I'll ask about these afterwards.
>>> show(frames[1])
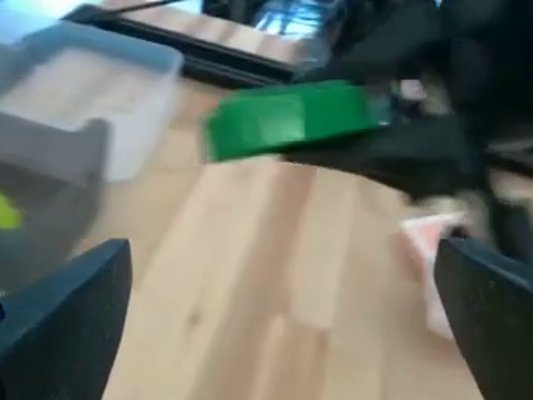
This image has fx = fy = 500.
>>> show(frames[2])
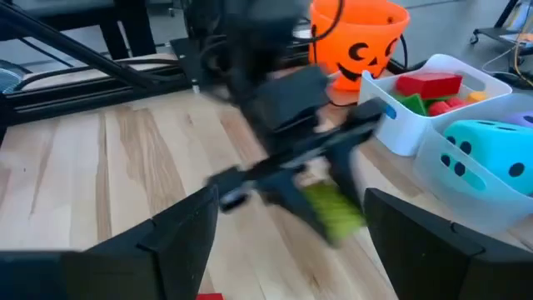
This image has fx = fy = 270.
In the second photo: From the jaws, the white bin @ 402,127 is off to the right as seen in the photo.
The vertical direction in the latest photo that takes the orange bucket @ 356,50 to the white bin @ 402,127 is down.
